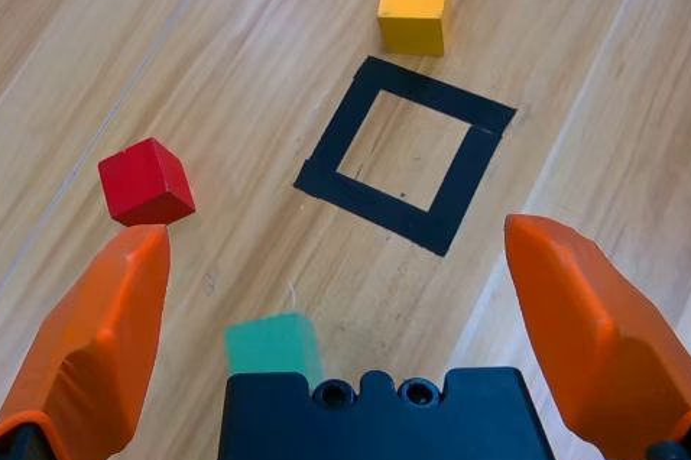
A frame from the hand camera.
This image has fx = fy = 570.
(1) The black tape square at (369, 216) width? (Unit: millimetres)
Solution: 100 millimetres
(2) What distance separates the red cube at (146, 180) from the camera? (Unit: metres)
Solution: 0.340 metres
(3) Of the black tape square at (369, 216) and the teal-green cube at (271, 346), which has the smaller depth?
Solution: the teal-green cube
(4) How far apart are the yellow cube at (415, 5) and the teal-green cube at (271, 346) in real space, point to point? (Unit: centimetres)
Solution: 21.3 centimetres
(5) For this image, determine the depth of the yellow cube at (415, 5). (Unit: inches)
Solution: 13.2 inches
